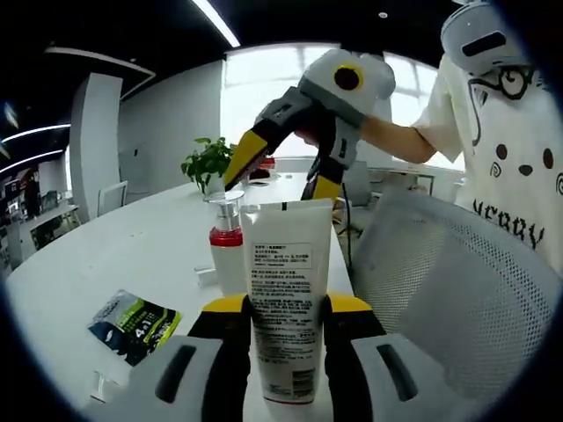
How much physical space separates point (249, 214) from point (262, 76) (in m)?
2.793

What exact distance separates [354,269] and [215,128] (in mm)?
2638

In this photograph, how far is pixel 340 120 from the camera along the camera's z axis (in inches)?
6.65

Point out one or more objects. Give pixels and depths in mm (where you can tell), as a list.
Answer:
- white squeeze tube (286, 298): 96 mm
- white table (132, 255): 341 mm
- potted plant (207, 163): 911 mm
- clear pump bottle (226, 251)
- grey mesh chair (440, 290)

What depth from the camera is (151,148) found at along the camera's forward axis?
2356mm

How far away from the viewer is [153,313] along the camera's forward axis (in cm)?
19.1

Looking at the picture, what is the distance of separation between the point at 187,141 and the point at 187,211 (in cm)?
222.1

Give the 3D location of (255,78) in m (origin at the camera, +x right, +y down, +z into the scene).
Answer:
(-0.431, -1.868, 2.135)

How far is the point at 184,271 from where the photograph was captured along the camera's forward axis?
0.312 metres

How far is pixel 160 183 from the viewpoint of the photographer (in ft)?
8.252

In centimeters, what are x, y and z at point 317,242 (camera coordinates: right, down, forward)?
(1.7, 1.7, 9.7)

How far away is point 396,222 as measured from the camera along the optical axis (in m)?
0.257

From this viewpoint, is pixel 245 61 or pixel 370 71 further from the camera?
pixel 245 61

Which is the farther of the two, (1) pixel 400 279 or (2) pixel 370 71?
(1) pixel 400 279

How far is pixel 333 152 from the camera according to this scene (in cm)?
15.6

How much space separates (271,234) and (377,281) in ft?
0.727

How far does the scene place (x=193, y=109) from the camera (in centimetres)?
223.5

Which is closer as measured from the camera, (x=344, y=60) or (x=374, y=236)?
(x=344, y=60)
